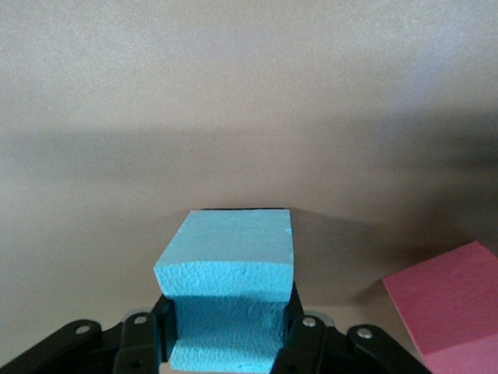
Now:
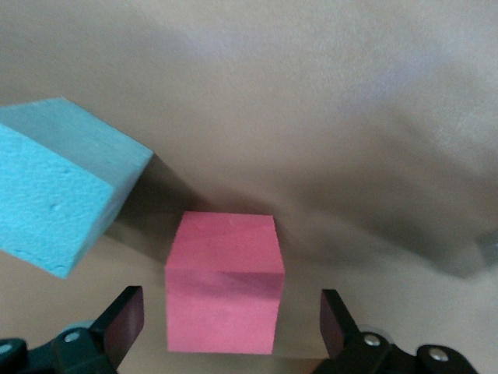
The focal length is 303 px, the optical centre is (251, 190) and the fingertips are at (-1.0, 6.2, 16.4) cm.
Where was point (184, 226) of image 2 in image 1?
[397, 297]
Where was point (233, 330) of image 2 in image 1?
out of view
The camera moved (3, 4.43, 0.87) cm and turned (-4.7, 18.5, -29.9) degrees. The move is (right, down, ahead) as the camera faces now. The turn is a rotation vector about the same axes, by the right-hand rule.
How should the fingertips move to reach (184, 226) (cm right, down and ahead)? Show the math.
Same point in image 1: (397, 297)
Lens distortion: small
With the camera's turn undone = (397, 297) rotated by (4.7, -18.5, 29.9) degrees = (233, 294)
Disparity in y = 294 - 226 = 68 px
Pixels from centre = 294 - 190 = 104 px
Depth = (focal length × move down - pixels from centre × move ahead) / disparity = (303 × 4.43 - 104 × 0.87) / 68 = (1342.29 - 90.48) / 68 = 1251.81 / 68 = 18.4 cm
Right of the camera = (x - centre x) × depth / focal length = (184 - 251) × 18.4 / 303 = -4.1 cm
Down from the camera = (y - centre y) × depth / focal length = (226 - 190) × 18.4 / 303 = 2.2 cm
Offset = (right, down, depth) - fingertips = (-4.1, 2.2, 18.4) - (-1.0, 6.2, 16.4) = (-3.1, -4.0, 2.0) cm
Between the fingers? no
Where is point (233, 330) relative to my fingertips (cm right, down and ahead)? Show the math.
Same point in image 1: out of view, so can't triangulate
Estimated depth ≈ 16.3 cm
Right of the camera = (x - centre x) × depth / focal length = (233 - 251) × 16.3 / 303 = -1.0 cm
Down from the camera = (y - centre y) × depth / focal length = (330 - 190) × 16.3 / 303 = 7.5 cm
Offset = (right, down, depth) - fingertips = (-1.0, 7.5, 16.3) - (-1.0, 6.2, 16.4) = (0.0, 1.3, -0.1) cm
Between the fingers? maybe
